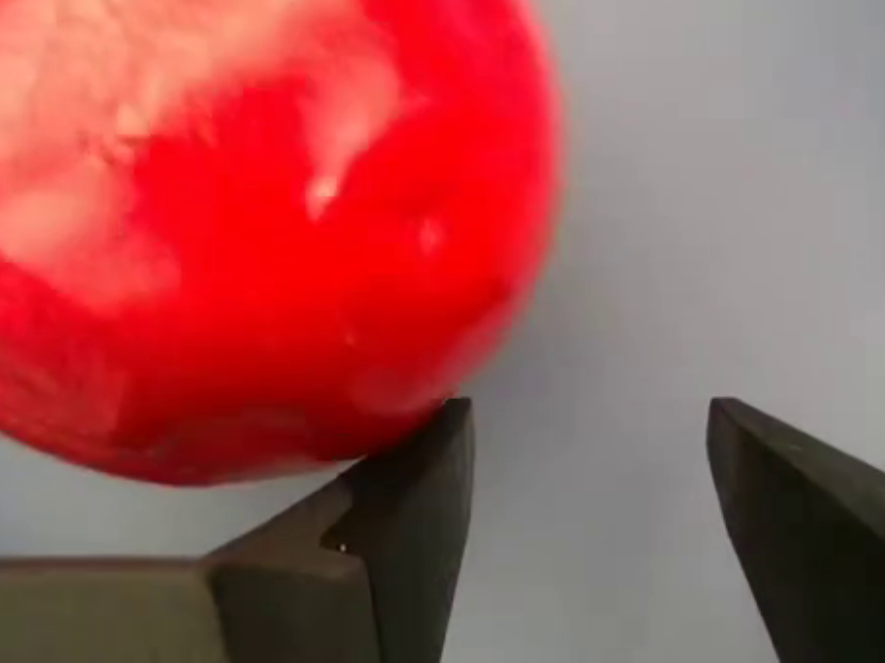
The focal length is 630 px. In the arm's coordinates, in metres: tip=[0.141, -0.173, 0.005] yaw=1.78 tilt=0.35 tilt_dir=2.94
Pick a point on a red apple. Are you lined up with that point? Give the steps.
Red apple: at (211, 216)
Going straight down, the gripper lands at: (560, 404)
Error right in the image ≈ -0.047 m
Error up in the image ≈ 0.030 m
Image right, in the arm's axes = (cos(yaw), sin(yaw)) = (cos(1.78), sin(1.78)) = (-0.208, 0.978)
Image up, in the arm's axes = (-sin(yaw), cos(yaw)) = (-0.978, -0.208)
Move = error right · image right + error up · image up = -0.047 · (-0.208, 0.978) + 0.030 · (-0.978, -0.208) = (-0.020, -0.052) m
New position = tip + move = (0.141, -0.173) + (-0.020, -0.052) = (0.121, -0.225) m
Length of the move = √((-0.020)² + (-0.052)²) = 0.056 m
Lined up (within 0.02 m)? 0.056 ≥ 0.02, so no
